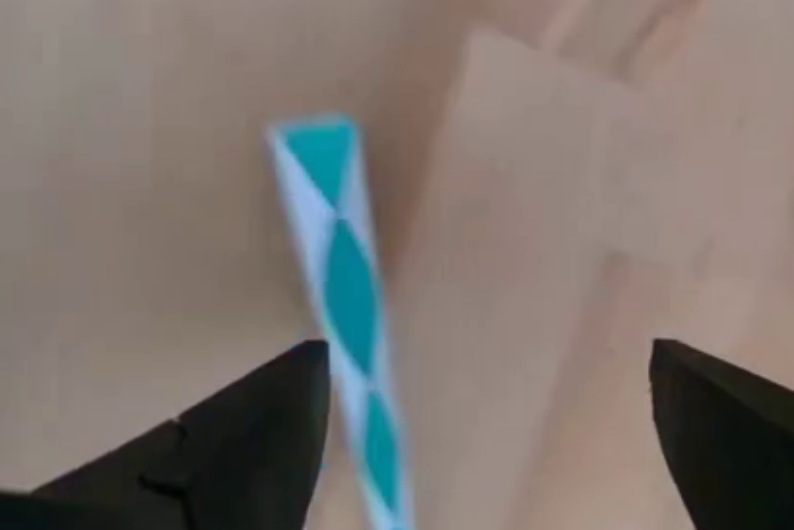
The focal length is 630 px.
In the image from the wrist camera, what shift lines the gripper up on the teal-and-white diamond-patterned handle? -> Move the gripper 3.2cm to the left and 3.7cm up.
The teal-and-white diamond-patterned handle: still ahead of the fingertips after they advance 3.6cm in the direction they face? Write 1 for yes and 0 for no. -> 0
